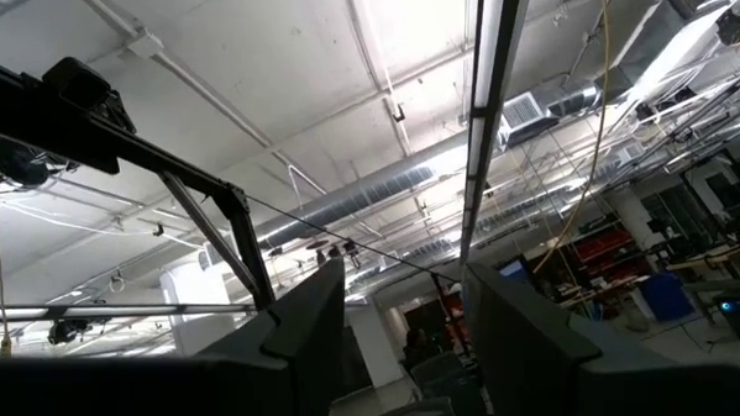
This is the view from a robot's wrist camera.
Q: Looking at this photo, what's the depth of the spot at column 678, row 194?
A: approximately 499.8 centimeters
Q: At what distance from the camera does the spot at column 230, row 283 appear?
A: approximately 443.6 centimeters
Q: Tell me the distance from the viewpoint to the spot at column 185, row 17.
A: approximately 198.7 centimeters
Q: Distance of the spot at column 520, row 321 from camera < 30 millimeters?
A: no
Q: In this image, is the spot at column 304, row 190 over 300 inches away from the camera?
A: no
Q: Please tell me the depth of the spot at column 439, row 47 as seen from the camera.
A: approximately 284.3 centimeters
